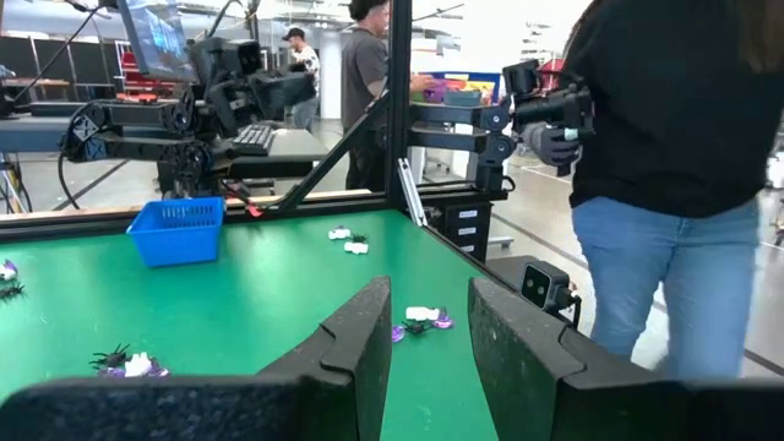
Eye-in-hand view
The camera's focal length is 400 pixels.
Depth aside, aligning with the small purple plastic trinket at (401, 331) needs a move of 0.5 centimetres left and 19.0 centimetres down.
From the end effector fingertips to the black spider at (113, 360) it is 37.5 centimetres.
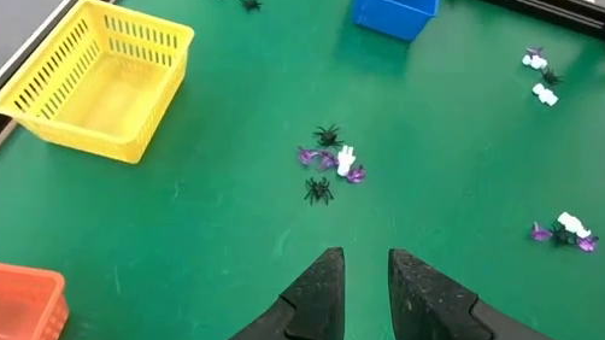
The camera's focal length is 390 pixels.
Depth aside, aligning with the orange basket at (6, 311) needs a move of 25.5 centimetres left and 12.4 centimetres down.
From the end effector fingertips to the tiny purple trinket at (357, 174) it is 31.1 centimetres.
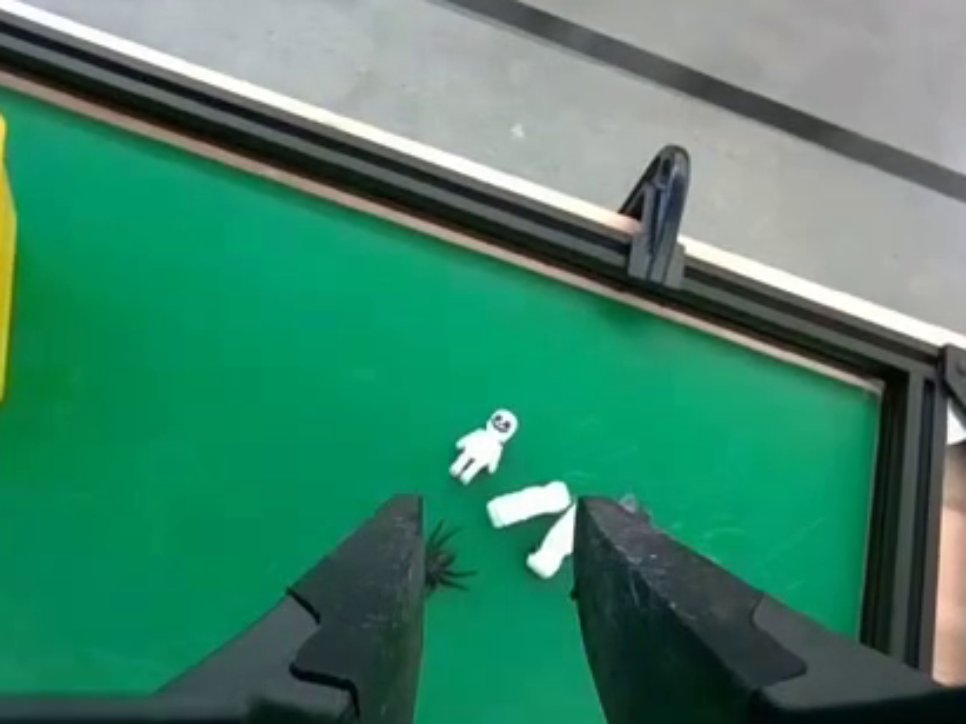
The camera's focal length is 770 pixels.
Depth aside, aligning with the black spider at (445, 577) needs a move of 1.1 centimetres left and 11.5 centimetres down.
